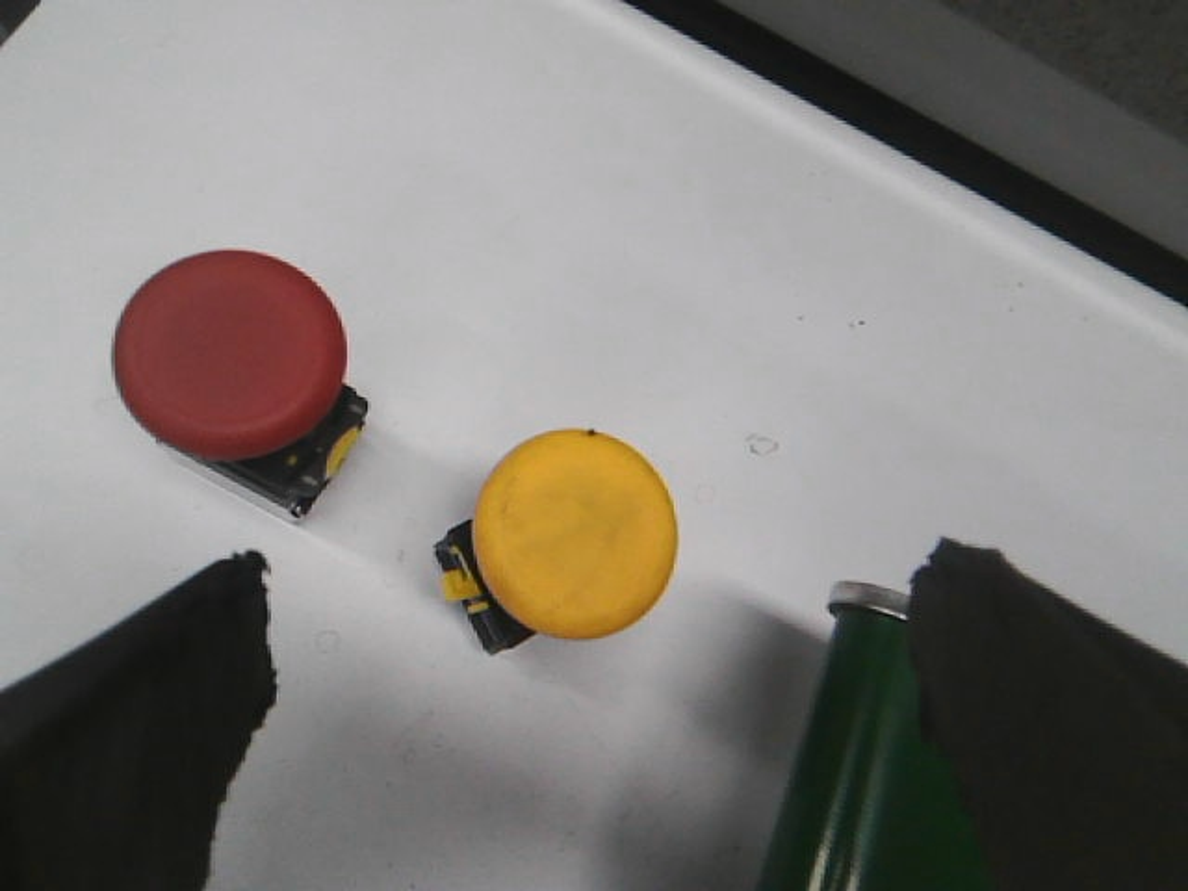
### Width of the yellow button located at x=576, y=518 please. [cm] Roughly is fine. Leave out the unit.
4

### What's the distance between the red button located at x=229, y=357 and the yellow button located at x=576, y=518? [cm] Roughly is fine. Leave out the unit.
7

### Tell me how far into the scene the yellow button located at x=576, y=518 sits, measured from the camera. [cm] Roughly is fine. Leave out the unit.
17

